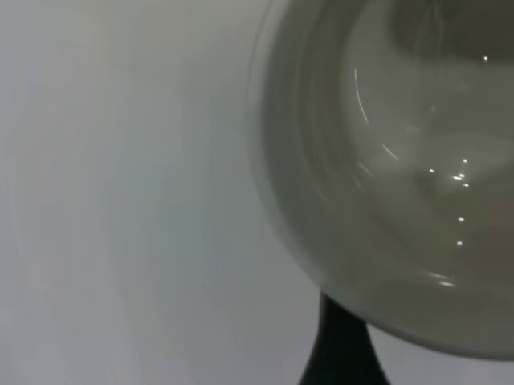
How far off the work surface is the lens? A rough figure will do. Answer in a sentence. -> The lens's height over the work surface is 19 centimetres.
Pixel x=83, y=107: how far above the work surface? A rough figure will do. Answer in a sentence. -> Pixel x=83, y=107 is 0 centimetres above the work surface.
